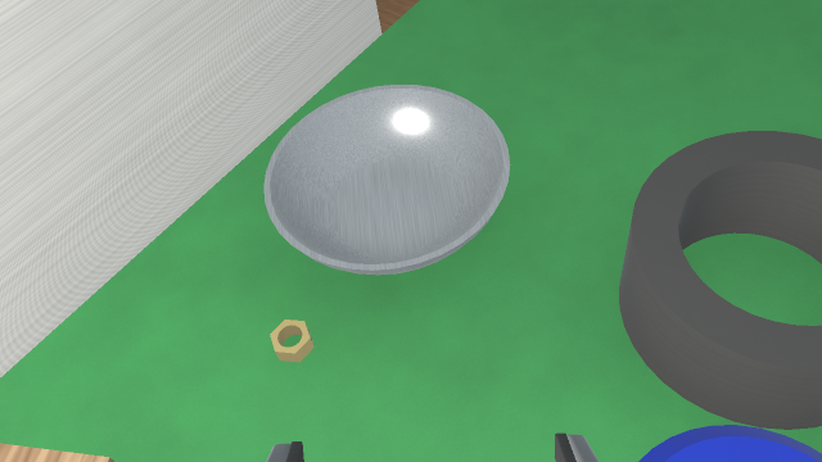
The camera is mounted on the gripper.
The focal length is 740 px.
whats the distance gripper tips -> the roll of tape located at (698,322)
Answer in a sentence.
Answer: The distance from the fingertips to the roll of tape is 138 mm.
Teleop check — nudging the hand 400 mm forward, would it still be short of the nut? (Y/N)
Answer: N
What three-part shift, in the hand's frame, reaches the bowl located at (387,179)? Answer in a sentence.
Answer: The end effector reaches the bowl with its fingertips after moving 17 mm to the left, 14 mm up and 228 mm forward.
